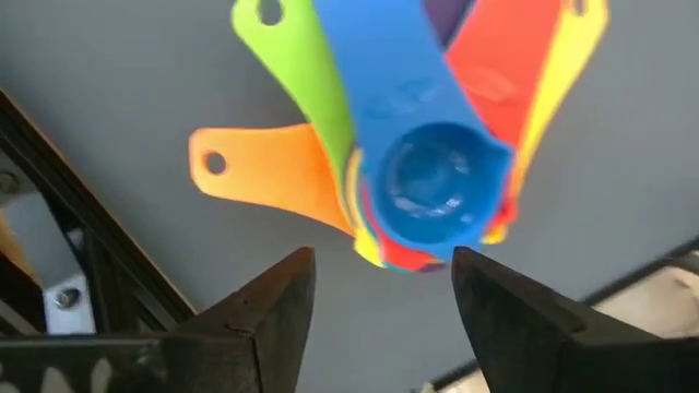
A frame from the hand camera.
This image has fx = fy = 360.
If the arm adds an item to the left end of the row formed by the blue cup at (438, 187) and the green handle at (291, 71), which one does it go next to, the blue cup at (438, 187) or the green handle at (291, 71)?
the green handle
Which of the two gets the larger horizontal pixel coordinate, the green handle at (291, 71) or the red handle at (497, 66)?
the red handle
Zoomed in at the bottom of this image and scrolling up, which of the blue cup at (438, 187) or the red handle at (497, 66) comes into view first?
the blue cup
